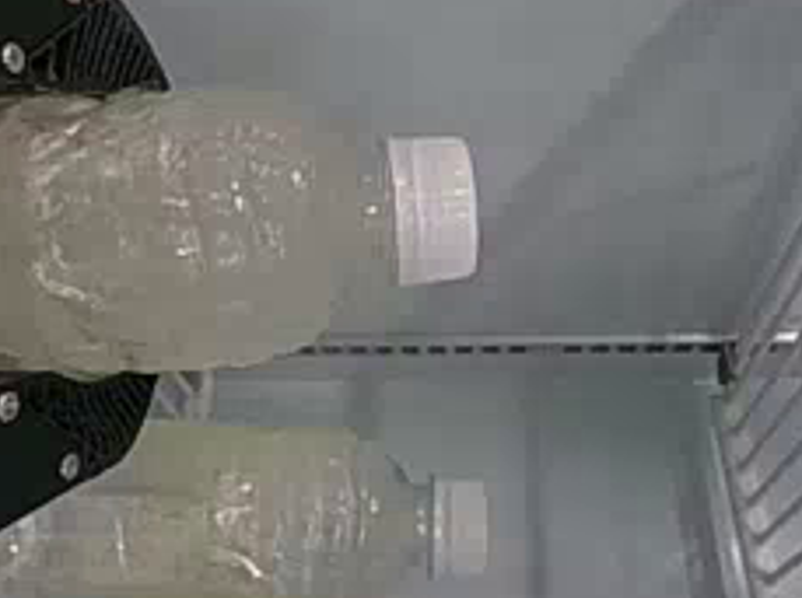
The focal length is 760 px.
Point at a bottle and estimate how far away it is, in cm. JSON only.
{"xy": [134, 232], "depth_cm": 13.8}
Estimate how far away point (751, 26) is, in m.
0.231
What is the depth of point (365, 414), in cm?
42.2
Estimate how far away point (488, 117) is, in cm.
26.8
